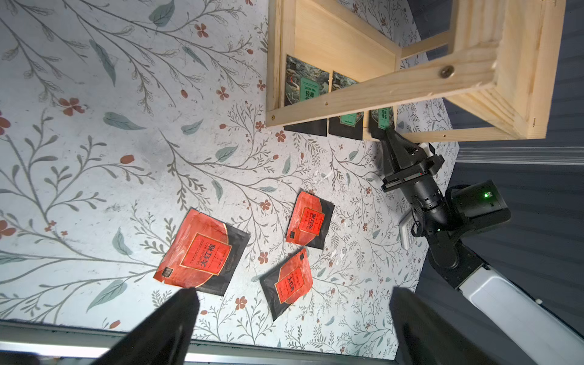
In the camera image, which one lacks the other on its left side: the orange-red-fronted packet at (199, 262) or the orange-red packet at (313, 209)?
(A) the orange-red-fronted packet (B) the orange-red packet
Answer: A
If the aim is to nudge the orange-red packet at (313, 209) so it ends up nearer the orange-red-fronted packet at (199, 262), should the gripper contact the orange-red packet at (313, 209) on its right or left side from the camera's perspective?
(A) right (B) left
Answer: A
